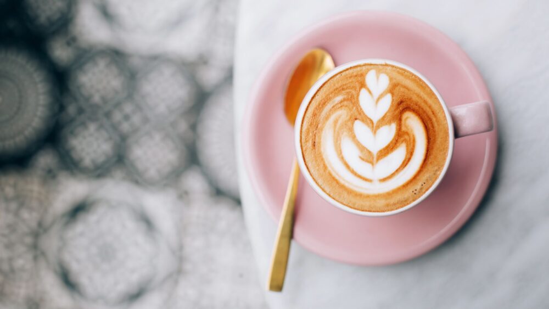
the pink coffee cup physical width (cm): 8
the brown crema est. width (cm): 8
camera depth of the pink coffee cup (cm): 35
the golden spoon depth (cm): 40
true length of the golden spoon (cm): 15
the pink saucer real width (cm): 15
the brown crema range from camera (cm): 36
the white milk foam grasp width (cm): 6
